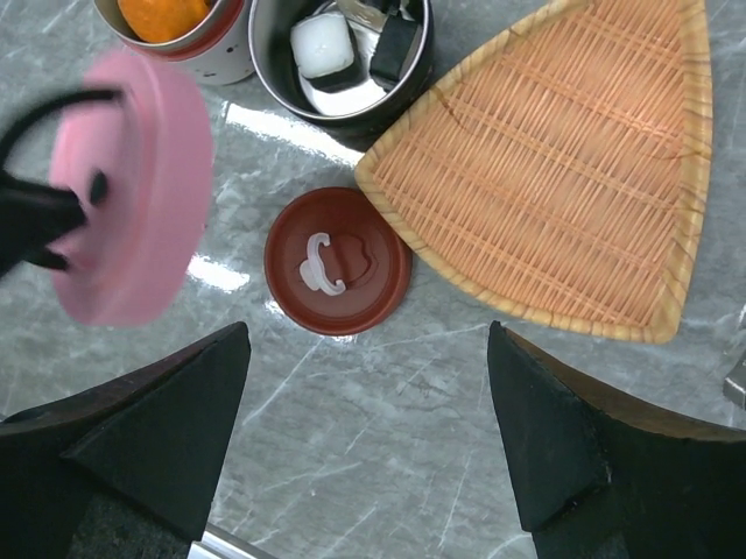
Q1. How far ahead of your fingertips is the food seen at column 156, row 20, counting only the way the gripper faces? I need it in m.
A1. The remaining forward travel before the fingers are even with the food seen at column 156, row 20 is 0.22 m.

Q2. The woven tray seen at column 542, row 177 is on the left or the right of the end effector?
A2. The side of the gripper that the woven tray seen at column 542, row 177 is on is the right.

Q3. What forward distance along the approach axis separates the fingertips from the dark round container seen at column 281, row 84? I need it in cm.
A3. Only counting the approach direction, the dark round container seen at column 281, row 84 is forward of the fingertip plane by 23 cm.

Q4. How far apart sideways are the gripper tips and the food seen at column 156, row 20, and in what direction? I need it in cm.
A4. Lining my fingers up with the food seen at column 156, row 20 takes a sideways move of 14 cm to the left.

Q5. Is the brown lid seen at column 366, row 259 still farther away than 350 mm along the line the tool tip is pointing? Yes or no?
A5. No.

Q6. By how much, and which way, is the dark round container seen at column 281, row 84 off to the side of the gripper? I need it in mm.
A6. The arm's lateral step to align the jaws with the dark round container seen at column 281, row 84 is 67 mm to the left.

